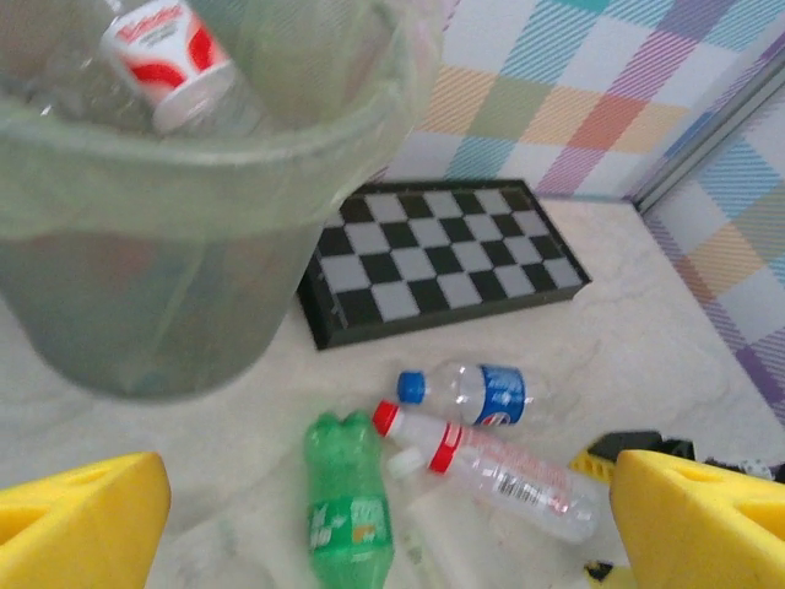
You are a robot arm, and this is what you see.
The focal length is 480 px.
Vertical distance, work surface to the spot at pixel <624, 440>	13.0 cm
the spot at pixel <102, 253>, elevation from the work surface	19.8 cm
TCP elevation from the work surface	31.6 cm
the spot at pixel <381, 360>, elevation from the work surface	0.0 cm
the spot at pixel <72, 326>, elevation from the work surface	10.5 cm
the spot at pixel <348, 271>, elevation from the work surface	4.0 cm
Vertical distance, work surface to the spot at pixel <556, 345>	0.0 cm
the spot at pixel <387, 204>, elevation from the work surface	4.1 cm
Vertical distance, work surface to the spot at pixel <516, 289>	4.0 cm
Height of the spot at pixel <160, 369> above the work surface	4.9 cm
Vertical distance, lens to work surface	40.7 cm
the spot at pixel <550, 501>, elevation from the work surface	5.7 cm
